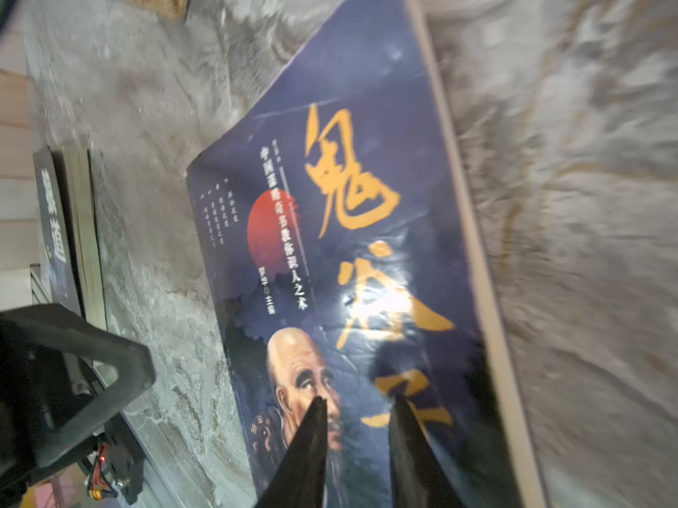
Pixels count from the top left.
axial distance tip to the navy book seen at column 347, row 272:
3 centimeters
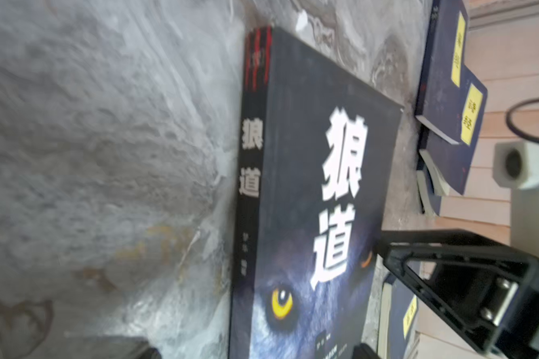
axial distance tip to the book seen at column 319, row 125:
7 centimeters
